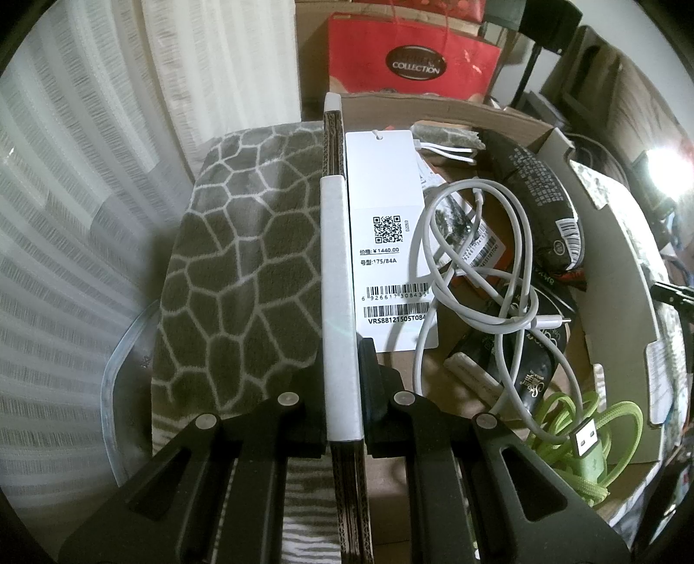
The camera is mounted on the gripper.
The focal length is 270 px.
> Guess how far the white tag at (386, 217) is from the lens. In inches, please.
5 inches
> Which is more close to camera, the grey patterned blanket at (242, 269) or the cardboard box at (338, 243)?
the cardboard box
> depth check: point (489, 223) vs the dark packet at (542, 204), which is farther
point (489, 223)
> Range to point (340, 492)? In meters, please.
0.06 meters
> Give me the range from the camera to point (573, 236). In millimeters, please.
104 millimeters
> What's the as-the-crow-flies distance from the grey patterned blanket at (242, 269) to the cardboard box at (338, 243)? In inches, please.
3 inches
